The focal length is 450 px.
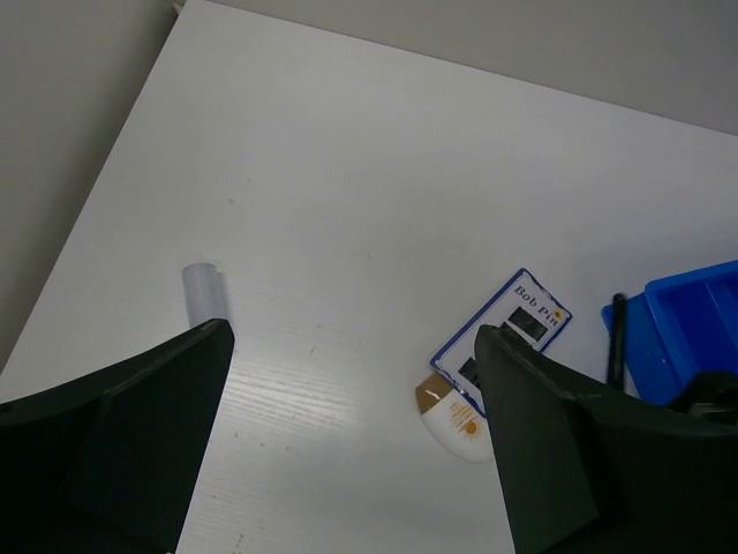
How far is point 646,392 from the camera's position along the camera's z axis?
1.563ft

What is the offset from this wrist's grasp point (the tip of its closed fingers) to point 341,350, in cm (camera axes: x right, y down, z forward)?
(-2.2, 5.5, 32.4)

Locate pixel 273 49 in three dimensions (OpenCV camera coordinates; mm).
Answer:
(-125, -304, 590)

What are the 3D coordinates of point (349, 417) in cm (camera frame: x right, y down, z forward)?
(-1.9, 13.6, 45.3)

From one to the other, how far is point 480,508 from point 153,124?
55.8 cm

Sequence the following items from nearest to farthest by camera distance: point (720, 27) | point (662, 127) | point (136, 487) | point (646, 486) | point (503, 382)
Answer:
point (646, 486), point (136, 487), point (503, 382), point (720, 27), point (662, 127)

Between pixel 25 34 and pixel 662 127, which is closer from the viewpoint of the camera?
pixel 25 34

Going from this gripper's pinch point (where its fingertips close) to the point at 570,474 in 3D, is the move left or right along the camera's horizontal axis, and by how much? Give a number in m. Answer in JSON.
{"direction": "right", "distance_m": 0.042}

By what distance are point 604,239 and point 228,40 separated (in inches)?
21.23

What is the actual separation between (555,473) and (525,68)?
0.625 metres

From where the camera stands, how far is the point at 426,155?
0.558 metres

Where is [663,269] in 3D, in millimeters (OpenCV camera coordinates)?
(354, -14, 539)

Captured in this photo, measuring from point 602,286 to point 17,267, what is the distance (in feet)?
2.117

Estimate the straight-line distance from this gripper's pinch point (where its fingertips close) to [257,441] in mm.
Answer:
336

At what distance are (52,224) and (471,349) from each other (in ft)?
1.568

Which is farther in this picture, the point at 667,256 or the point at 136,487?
the point at 667,256

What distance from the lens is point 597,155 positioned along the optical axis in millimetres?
583

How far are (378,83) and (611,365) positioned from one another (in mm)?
442

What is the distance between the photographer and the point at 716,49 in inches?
20.25

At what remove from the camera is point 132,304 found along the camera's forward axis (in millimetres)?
468

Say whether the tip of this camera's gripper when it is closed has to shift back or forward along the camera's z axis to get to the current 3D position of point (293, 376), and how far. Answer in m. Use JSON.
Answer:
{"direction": "forward", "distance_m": 0.311}

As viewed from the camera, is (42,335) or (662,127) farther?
(662,127)

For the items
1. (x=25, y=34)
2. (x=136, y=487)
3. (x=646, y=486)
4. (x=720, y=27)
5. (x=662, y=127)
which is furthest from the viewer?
(x=662, y=127)

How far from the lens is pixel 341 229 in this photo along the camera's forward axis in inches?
20.34

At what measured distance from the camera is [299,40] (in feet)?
1.961

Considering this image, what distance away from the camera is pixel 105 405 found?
7.9cm

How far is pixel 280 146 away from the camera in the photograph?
1.785ft
